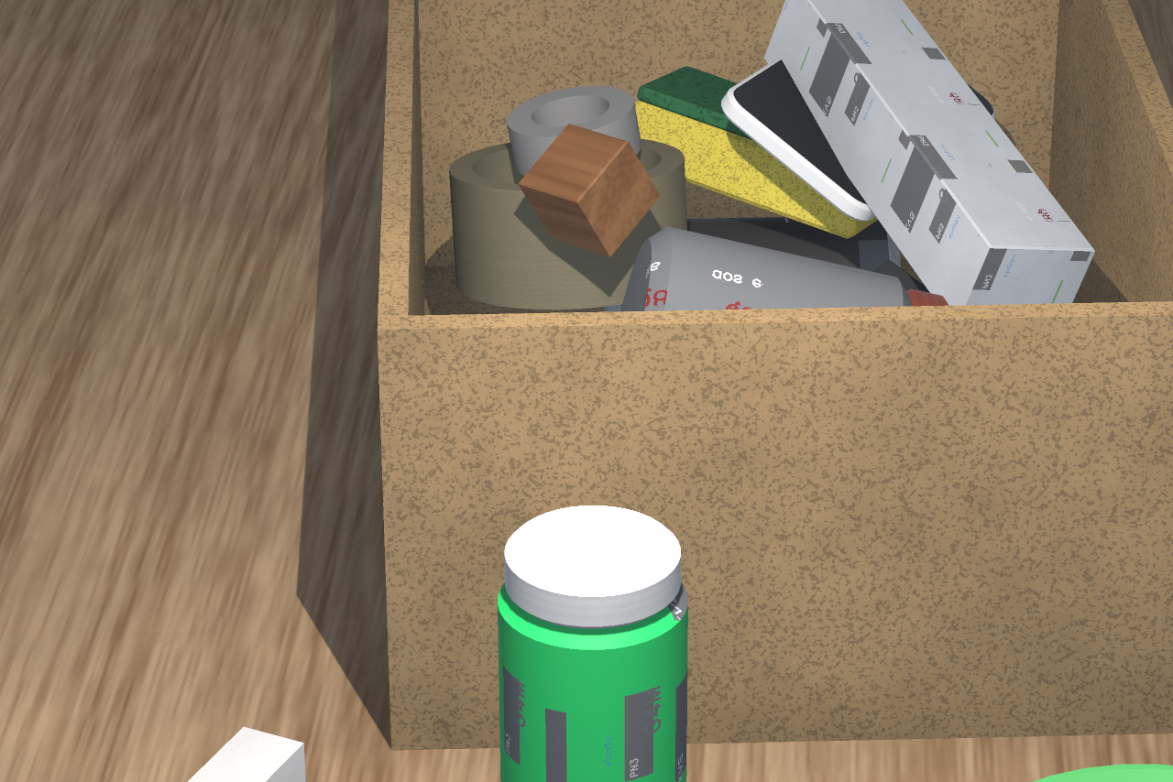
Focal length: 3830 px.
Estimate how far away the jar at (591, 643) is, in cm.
121.6
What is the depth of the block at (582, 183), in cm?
148.6
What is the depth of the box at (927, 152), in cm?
154.7
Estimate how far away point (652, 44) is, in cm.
167.3
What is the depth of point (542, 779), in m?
1.235
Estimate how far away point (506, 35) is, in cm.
166.9
